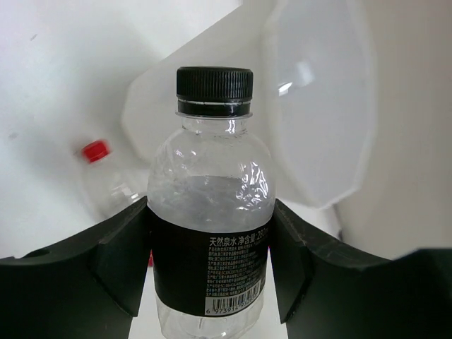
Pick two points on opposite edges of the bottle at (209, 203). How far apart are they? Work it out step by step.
True size ≈ 5.6 cm
Edges: (148, 203), (274, 203)
Size in the image = 274 - 148 = 126 px
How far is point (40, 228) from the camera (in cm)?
34.4
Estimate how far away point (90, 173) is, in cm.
38.4
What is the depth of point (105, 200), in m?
0.400
